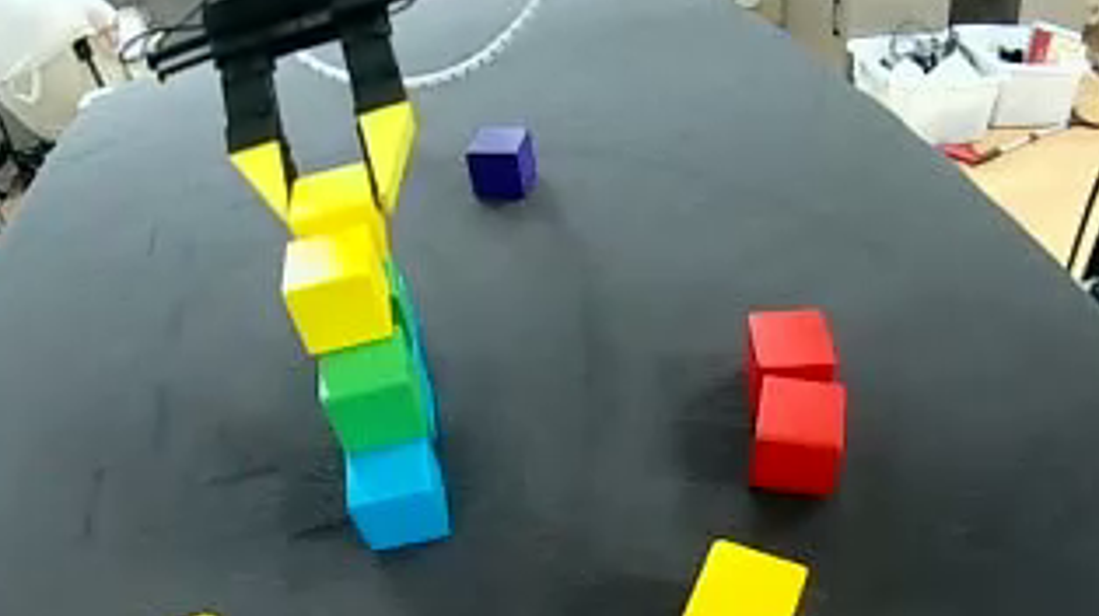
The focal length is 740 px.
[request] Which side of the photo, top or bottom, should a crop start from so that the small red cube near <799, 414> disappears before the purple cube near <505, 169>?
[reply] bottom
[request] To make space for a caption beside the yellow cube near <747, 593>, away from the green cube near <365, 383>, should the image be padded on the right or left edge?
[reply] right
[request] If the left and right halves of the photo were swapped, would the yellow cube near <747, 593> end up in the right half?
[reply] no
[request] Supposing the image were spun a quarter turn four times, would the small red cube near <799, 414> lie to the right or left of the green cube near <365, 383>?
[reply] right
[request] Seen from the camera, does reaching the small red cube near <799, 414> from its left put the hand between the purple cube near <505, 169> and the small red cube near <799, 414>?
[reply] yes
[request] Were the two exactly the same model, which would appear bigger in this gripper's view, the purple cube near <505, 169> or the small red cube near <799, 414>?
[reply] the small red cube
